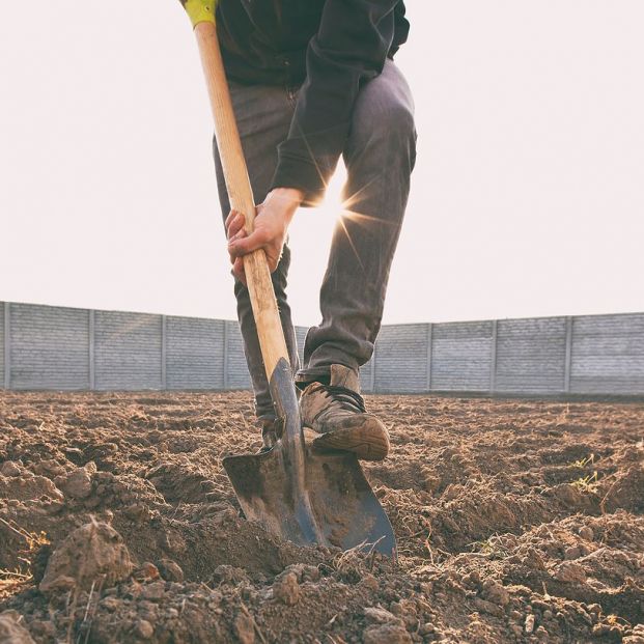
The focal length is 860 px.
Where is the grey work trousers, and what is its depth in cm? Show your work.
Location: (352, 231)
Opposite edges: (274, 415), (389, 60)
Apparent span = √((389 - 274)² + (415 - 60)²) = 373 px
True span ≈ 63.6 cm
Depth = focal length · true span / apparent span = 860 · 63.6 / 373 = 146.6 cm
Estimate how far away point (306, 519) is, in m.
1.24
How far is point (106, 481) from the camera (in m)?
1.31
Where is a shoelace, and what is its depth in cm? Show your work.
Location: (343, 397)
Opposite edges: (317, 385), (365, 409)
Apparent span = √((365 - 317)² + (409 - 385)²) = 54 px
True span ≈ 8.6 cm
Depth = focal length · true span / apparent span = 860 · 8.6 / 54 = 137.0 cm
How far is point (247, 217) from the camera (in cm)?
140.2
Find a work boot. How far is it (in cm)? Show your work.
Location: (342, 416)
Opposite edges: (313, 382), (381, 459)
Apparent span = √((381 - 313)² + (459 - 382)²) = 103 px
True span ≈ 15.8 cm
Depth = focal length · true span / apparent span = 860 · 15.8 / 103 = 131.9 cm
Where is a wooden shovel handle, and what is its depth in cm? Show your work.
Location: (242, 199)
Opposite edges: (204, 22), (270, 380)
Apparent span = √((270 - 204)² + (380 - 22)²) = 364 px
True span ≈ 60.4 cm
Depth = focal length · true span / apparent span = 860 · 60.4 / 364 = 142.7 cm
